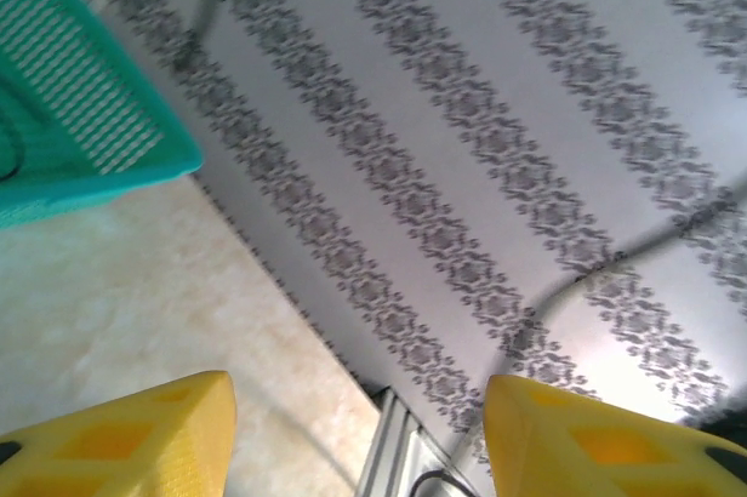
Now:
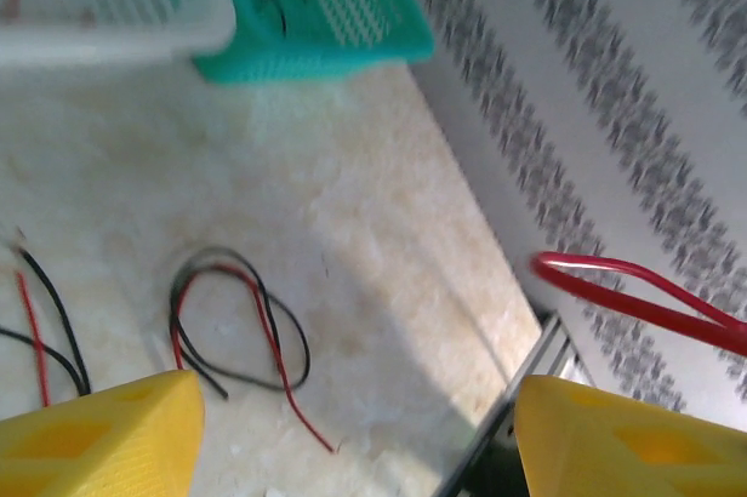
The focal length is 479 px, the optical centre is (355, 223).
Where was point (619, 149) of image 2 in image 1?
[405, 222]
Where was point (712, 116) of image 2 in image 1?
[469, 182]
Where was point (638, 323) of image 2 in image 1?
[462, 376]
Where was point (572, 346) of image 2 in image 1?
[413, 415]
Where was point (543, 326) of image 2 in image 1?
[381, 407]
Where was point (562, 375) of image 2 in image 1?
[409, 451]
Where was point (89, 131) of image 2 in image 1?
out of view
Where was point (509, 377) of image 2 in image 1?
[355, 481]
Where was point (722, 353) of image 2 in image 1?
hidden
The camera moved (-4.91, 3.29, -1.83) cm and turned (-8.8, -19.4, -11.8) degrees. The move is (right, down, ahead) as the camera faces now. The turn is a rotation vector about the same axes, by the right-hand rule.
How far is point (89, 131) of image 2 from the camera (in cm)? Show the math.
In image 1: out of view, so can't triangulate
Depth ≈ 31.7 cm
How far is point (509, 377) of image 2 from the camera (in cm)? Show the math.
In image 1: (355, 481)
Lens distortion: small
Without the rotation = (355, 481) rotated by (8.8, 19.4, 11.8) degrees = (471, 412)
Shift in x = 471 - 509 = -38 px
Pixels from centre = 471 - 355 = 116 px
Depth = (focal length × move right - pixels from centre × move ahead) / shift = (479 × (-4.91) - 116 × (-1.83)) / (-38) = (-2351.89 - (-212.28)) / (-38) = -2139.61 / (-38) = 56.3 cm
